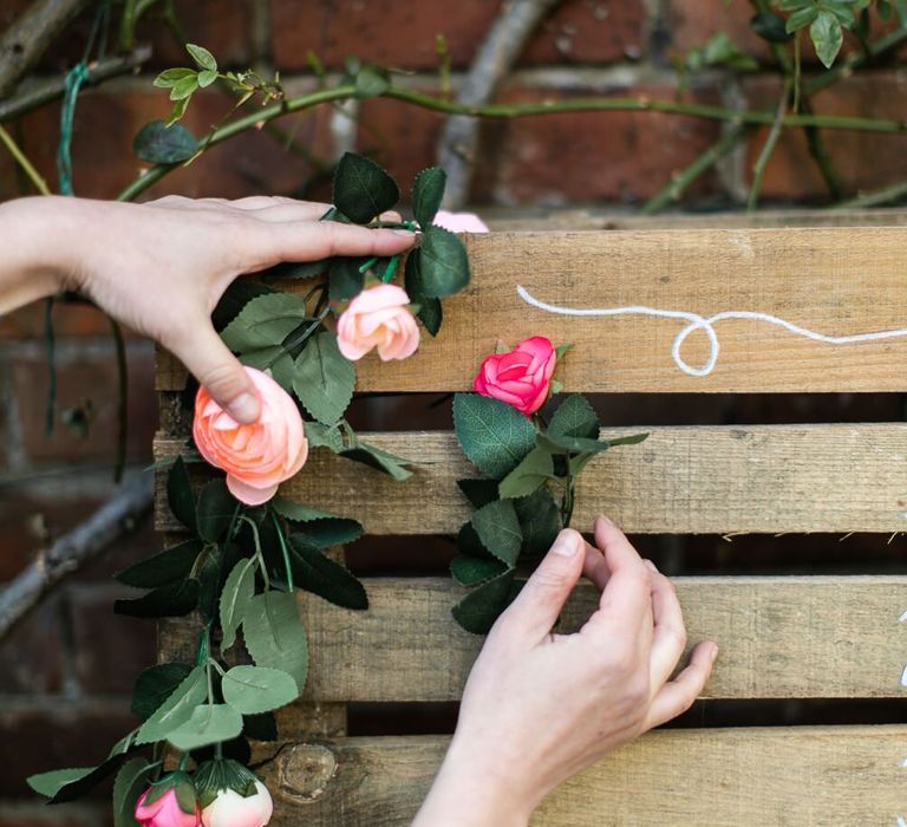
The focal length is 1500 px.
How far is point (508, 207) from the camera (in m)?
1.053
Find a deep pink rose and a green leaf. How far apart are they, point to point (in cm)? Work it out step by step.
Deep pink rose: pixel (519, 375), depth ≈ 79.1 cm
Green leaf: pixel (276, 635), depth ≈ 80.7 cm
Offset across the image ≈ 19.0 cm
Depth offset = 80.7 − 79.1 = 1.6 cm
Straight-line distance = √(offset across the image² + depth offset²) = √(19.0² + 1.6²) = 19.1 cm
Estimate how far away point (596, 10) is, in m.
1.030
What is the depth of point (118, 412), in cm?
105.4
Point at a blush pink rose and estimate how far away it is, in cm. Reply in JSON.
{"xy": [253, 441], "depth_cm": 76.2}
